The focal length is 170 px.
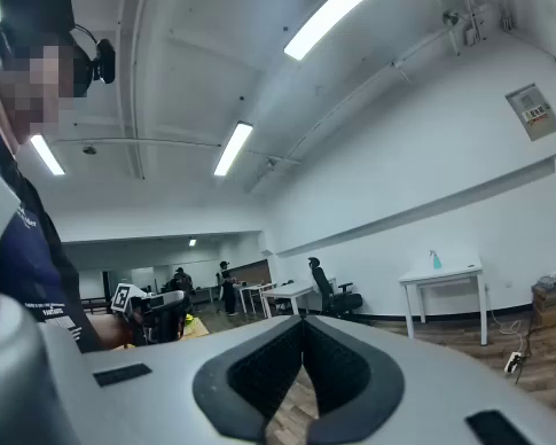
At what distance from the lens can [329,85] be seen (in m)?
1.99

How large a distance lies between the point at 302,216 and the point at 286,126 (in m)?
1.67

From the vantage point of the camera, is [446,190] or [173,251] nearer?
[446,190]

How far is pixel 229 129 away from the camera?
2716mm

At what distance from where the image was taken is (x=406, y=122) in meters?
1.65

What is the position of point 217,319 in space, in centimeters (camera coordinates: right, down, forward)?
(-170.3, 258.5, 423.0)

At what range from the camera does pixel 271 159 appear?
9.790 ft

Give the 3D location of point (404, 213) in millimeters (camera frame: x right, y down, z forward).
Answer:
(1629, -129, 1889)

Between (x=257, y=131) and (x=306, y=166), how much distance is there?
1130 mm

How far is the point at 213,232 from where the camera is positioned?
3.75 meters

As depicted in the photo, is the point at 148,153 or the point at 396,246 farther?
the point at 148,153

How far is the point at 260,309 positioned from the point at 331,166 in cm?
420.6

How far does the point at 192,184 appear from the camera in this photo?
3806mm

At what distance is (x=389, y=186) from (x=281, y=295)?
2177mm

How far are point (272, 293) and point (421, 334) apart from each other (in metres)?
2.23

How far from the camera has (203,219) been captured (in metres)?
3.73

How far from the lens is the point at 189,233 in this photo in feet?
11.42

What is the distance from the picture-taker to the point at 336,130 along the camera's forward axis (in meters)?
2.62

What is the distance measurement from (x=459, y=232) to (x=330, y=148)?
2274 millimetres

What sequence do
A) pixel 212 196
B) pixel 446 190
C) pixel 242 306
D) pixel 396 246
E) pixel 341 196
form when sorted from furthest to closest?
pixel 242 306 > pixel 212 196 > pixel 341 196 > pixel 396 246 > pixel 446 190

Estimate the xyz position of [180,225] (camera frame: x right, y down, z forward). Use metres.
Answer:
(-2.041, 0.045, 3.441)

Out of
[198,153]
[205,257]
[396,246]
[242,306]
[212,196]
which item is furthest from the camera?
[205,257]

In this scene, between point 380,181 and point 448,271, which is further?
point 380,181
